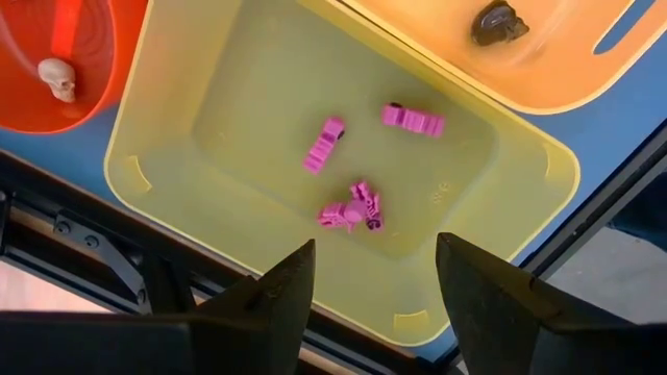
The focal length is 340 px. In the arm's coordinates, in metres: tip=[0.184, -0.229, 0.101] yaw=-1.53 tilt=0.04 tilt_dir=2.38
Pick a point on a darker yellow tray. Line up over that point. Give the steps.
Darker yellow tray: pixel (564, 72)
Where the gripper would land: (358, 157)
Gap right in the picture ≈ 0.089 m
Gap up in the picture ≈ 0.052 m
Picture right, in the arm's axes = (cos(yaw), sin(yaw)) = (cos(-1.53), sin(-1.53)) = (0.041, -0.999)
Picture up, in the arm's axes = (-sin(yaw), cos(yaw)) = (0.999, 0.041)
Move = gap right × picture right + gap up × picture up = 0.089 × (0.041, -0.999) + 0.052 × (0.999, 0.041) = (0.056, -0.087) m
Goal = tip + move = (0.184, -0.229) + (0.056, -0.087) = (0.240, -0.316) m
Length of the move = √(0.056² + (-0.087)²) = 0.103 m
Already lined up (within 0.02 m)? 0.103 ≥ 0.02, so no
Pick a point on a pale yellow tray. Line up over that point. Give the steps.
Pale yellow tray: pixel (490, 166)
Where the gripper would land: (358, 157)
Gap right in the picture ≈ 0.078 m
Gap up in the picture ≈ -0.002 m
Picture right, in the arm's axes = (cos(yaw), sin(yaw)) = (cos(-1.53), sin(-1.53)) = (0.041, -0.999)
Picture up, in the arm's axes = (-sin(yaw), cos(yaw)) = (0.999, 0.041)
Move = gap right × picture right + gap up × picture up = 0.078 × (0.041, -0.999) + (-0.002) × (0.999, 0.041) = (0.001, -0.078) m
Goal = tip + move = (0.184, -0.229) + (0.001, -0.078) = (0.185, -0.307) m
Length of the move = √(0.001² + (-0.078)²) = 0.078 m
Already lined up (within 0.02 m)? 0.078 ≥ 0.02, so no
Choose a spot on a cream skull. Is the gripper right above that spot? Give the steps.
Cream skull: pixel (55, 77)
Where the gripper would land: (358, 157)
Gap right in the picture ≈ -0.177 m
Gap up in the picture ≈ 0.048 m
Picture right, in the arm's axes = (cos(yaw), sin(yaw)) = (cos(-1.53), sin(-1.53)) = (0.041, -0.999)
Picture up, in the arm's axes = (-sin(yaw), cos(yaw)) = (0.999, 0.041)
Move = gap right × picture right + gap up × picture up = -0.177 × (0.041, -0.999) + 0.048 × (0.999, 0.041) = (0.041, 0.179) m
Goal = tip + move = (0.184, -0.229) + (0.041, 0.179) = (0.225, -0.050) m
Length of the move = √(0.041² + 0.179²) = 0.184 m
Lined up (within 0.02 m)? 0.184 ≥ 0.02, so no
